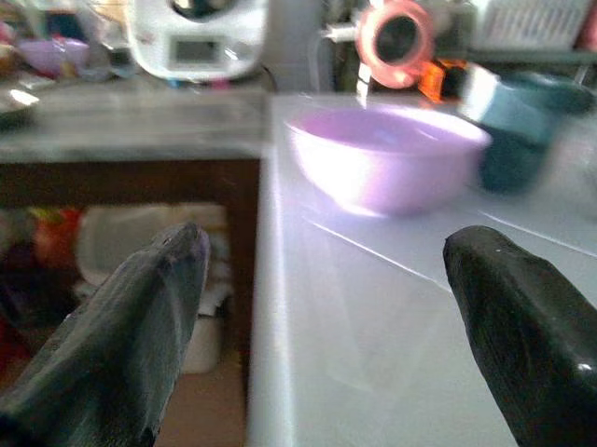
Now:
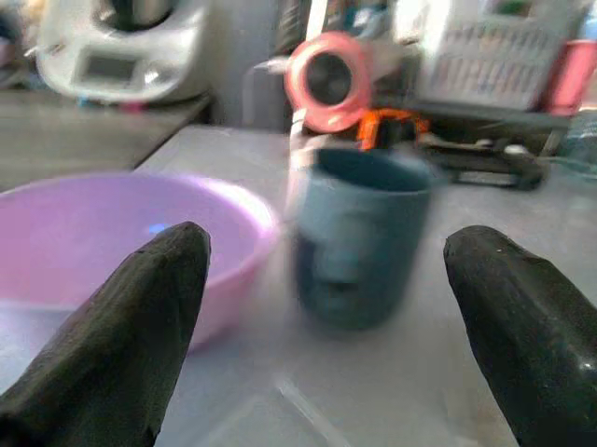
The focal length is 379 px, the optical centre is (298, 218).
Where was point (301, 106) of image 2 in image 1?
[369, 67]
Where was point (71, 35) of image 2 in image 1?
[157, 26]
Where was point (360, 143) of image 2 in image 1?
[425, 93]
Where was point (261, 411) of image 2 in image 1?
hidden
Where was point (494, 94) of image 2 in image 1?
[539, 38]
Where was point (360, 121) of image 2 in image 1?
[424, 74]
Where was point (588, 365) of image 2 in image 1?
on the gripper
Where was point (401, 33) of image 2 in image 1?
out of view
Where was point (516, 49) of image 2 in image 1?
out of view
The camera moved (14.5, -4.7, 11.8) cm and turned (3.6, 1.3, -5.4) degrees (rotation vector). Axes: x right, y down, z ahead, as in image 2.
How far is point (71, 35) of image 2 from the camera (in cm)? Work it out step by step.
Same point in image 1: (157, 26)
Lens distortion: small
Corrected for the turn = (157, 26) rotated by (-3.6, -1.3, 5.4) degrees = (169, 41)
Shift in x = 169 - 71 = 98 px
Pixels from centre = 169 - 298 = -129 px
Depth = (focal length · move right - pixels from centre · move ahead) / shift = (379 · 14.5 - (-129) · 11.8) / 98 = (5495.5 - (-1522.2)) / 98 = 7017.7 / 98 = 71.6 cm
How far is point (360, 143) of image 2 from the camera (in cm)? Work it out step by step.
Same point in image 1: (425, 93)
Lens distortion: small
Corrected for the turn = (425, 93) rotated by (-3.6, -1.3, 5.4) degrees = (423, 131)
Shift in x = 423 - 360 = 63 px
Pixels from centre = 423 - 298 = 125 px
Depth = (focal length · move right - pixels from centre · move ahead) / shift = (379 · 14.5 - 125 · 11.8) / 63 = (5495.5 - 1475) / 63 = 4020.5 / 63 = 63.8 cm
